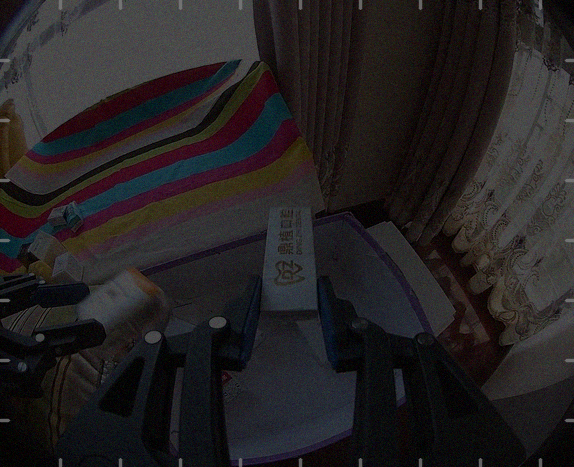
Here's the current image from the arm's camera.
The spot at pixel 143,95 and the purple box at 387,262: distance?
78.1 centimeters
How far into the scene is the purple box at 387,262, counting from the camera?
24.9 centimeters
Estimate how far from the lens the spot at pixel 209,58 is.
53.4 centimeters
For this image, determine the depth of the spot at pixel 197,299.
31.7 centimeters
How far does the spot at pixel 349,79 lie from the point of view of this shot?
51.5 centimeters
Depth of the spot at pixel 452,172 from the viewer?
61.6 centimeters
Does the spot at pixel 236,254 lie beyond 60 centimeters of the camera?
nope
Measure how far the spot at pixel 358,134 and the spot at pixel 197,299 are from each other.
70.3 centimeters
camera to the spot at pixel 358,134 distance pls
70.9 centimeters
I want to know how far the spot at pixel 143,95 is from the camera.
49.7 centimeters
